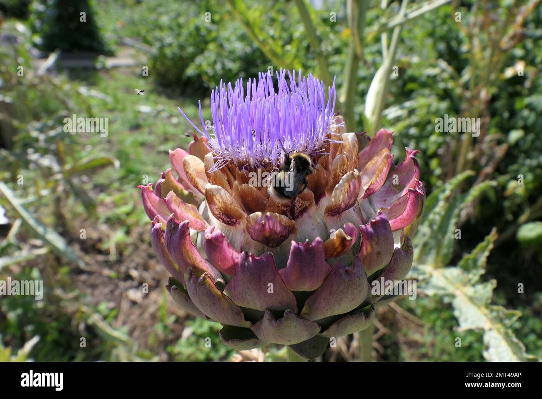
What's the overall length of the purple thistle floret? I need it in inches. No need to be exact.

2

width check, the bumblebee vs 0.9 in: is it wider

no

